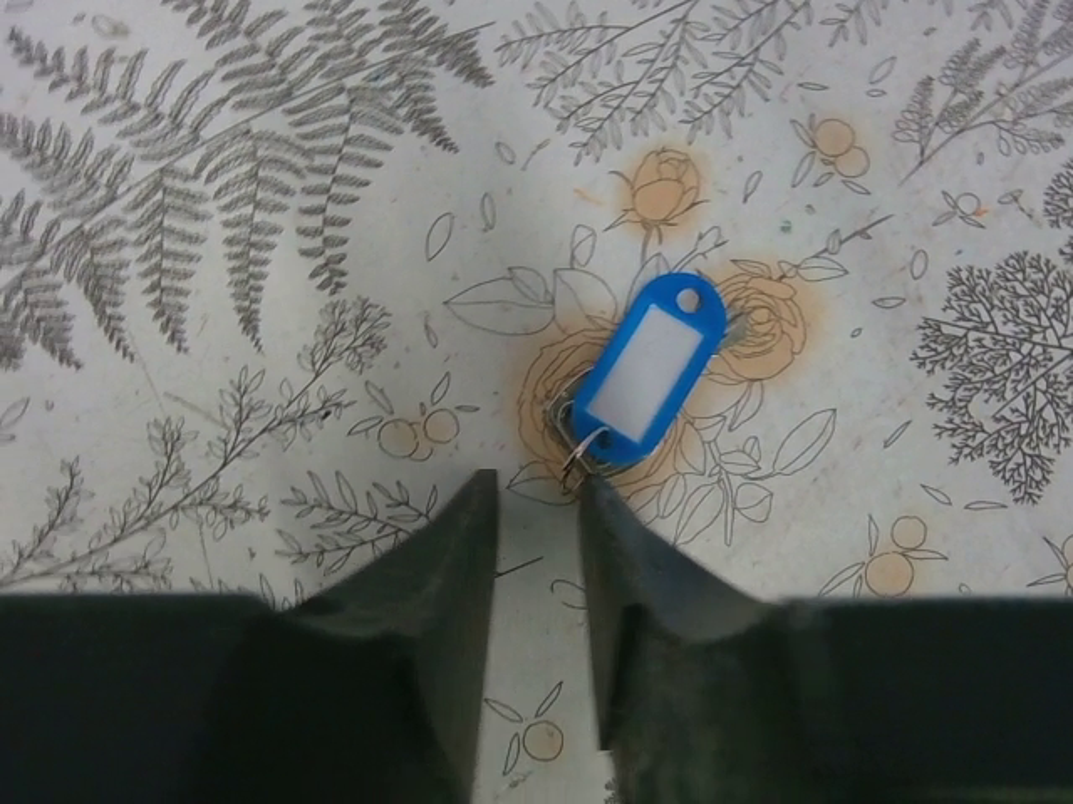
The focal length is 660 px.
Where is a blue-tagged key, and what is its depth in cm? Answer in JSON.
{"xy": [631, 397], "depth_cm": 15.1}
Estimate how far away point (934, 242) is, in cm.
15.8
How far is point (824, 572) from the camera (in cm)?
15.2
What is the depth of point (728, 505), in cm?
15.3
